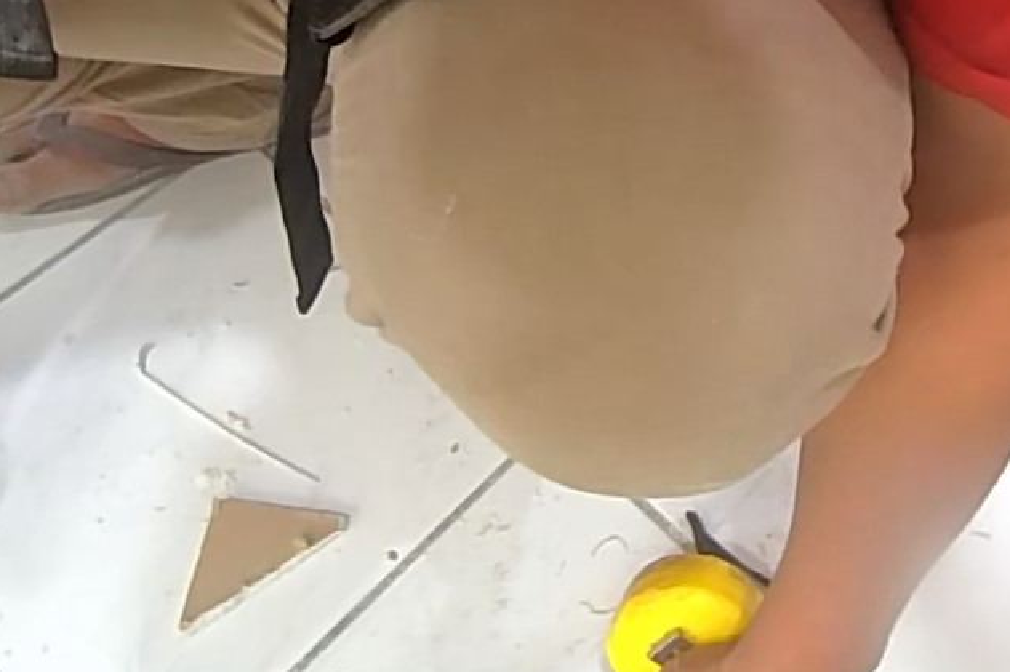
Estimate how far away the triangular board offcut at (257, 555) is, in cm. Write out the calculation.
Edges: (179, 624), (345, 515)
True span: about 10.7 cm
Span in the image = sqrt((345 - 179)^2 + (624 - 515)^2) = 199 px
Focal length: about 950 px
Depth = focal length * true span / span in the image = 950 * 10.7 / 199 = 51.1 cm
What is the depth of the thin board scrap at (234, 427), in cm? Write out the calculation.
Edges: (140, 348), (312, 484)
True span: about 12.8 cm
Span in the image = sqrt((312 - 140)^2 + (484 - 348)^2) = 219 px
Depth = focal length * true span / span in the image = 950 * 12.8 / 219 = 55.5 cm
